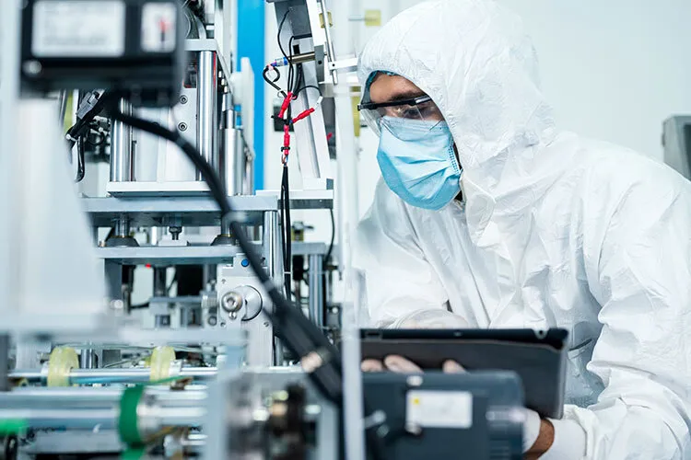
How wide does the blue face mask seen at column 419, row 162 measure (cm)? Just the number. -> 15.2
What's the minimum gripper opening that fits around the metal rod seen at column 112, row 374 (cm)? Just the number. -> 1.2
What's the biggest dimension of the tablet computer seen at column 486, row 356 (cm)? Just the number. -> 21.3
